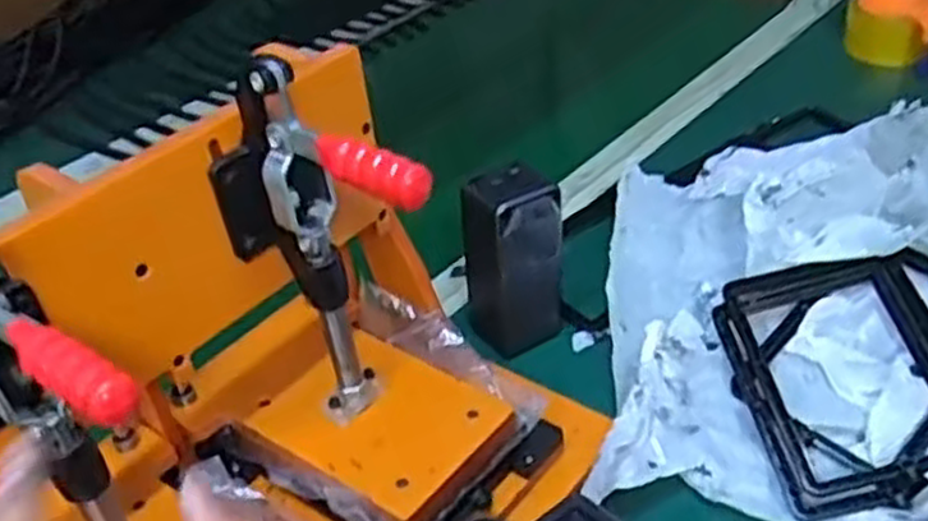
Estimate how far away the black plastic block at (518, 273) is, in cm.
66.5
